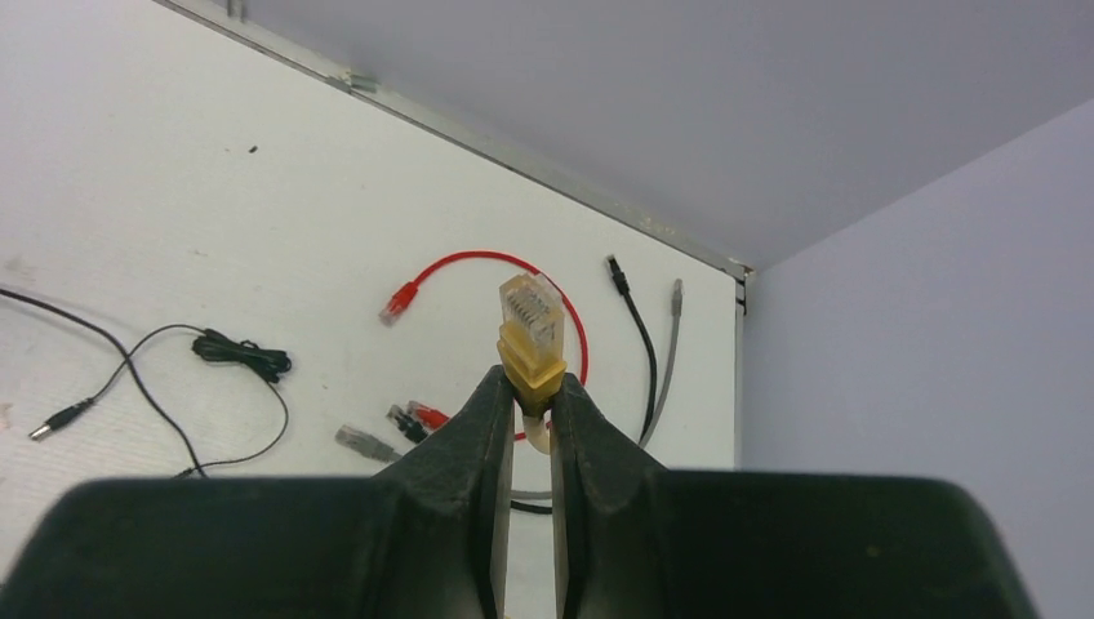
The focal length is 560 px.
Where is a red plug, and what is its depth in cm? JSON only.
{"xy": [400, 299], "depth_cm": 46.9}
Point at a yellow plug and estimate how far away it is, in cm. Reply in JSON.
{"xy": [533, 319], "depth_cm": 11.0}
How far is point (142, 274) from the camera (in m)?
0.398
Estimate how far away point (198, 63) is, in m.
0.474
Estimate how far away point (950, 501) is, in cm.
3.3
